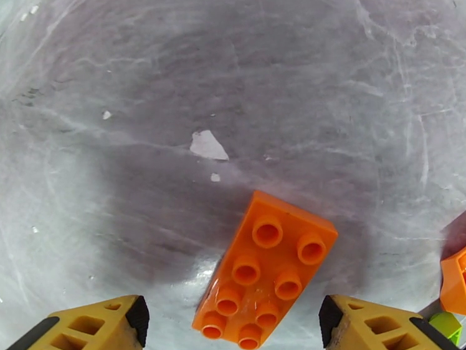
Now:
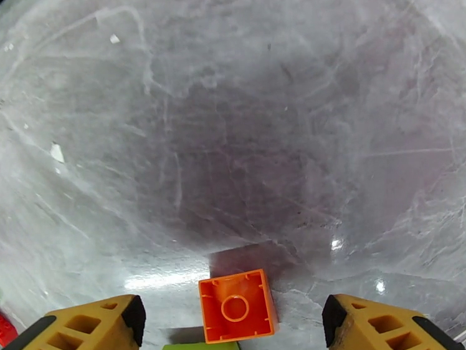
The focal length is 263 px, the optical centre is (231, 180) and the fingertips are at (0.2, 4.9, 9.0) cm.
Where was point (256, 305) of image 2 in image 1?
out of view
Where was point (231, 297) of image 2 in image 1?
out of view
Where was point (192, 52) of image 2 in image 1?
out of view
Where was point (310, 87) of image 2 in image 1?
out of view
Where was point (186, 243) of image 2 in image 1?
[428, 224]
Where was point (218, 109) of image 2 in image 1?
[443, 63]
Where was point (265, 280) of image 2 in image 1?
out of view
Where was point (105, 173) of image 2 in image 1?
[327, 159]
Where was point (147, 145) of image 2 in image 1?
[386, 108]
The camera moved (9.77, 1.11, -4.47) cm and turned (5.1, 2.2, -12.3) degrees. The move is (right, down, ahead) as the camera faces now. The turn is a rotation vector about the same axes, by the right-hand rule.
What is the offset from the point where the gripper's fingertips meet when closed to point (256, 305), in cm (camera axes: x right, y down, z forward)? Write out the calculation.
Same point in image 1: out of view, so can't triangulate
Depth ≈ 10.9 cm
Right of the camera ≈ 1.2 cm
Down from the camera ≈ 5.7 cm
Offset = (right, down, depth) - fingertips = (1.2, 5.7, 10.9) - (0.2, 4.9, 9.0) = (1.0, 0.8, 1.9) cm
Between the fingers? maybe
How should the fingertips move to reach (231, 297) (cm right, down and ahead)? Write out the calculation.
Same point in image 1: out of view, so can't triangulate
Depth ≈ 11.2 cm
Right of the camera ≈ 0.0 cm
Down from the camera ≈ 5.3 cm
Offset = (right, down, depth) - fingertips = (0.0, 5.3, 11.2) - (0.2, 4.9, 9.0) = (-0.2, 0.4, 2.2) cm
Between the fingers? no
